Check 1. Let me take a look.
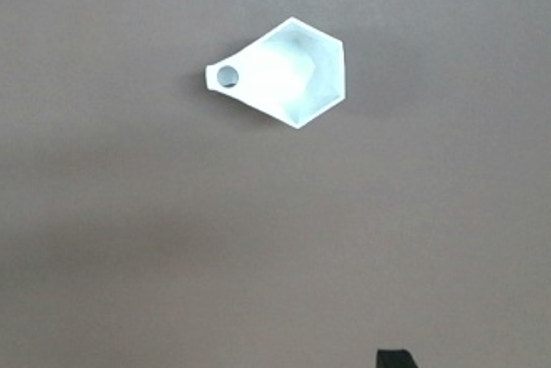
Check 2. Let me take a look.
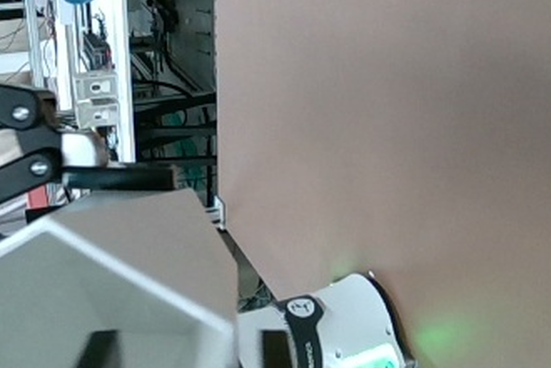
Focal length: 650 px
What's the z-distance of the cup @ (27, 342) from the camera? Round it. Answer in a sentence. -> From the viewpoint of this photo, the cup @ (27, 342) is 17 centimeters away.
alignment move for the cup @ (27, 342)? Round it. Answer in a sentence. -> The in-plane displacement between the gripper axis and the cup @ (27, 342) amounts to 4 centimeters left and 0 centimeters up.
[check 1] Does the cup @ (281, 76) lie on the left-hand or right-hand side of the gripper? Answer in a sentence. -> To center on the cup @ (281, 76), the arm must translate right.
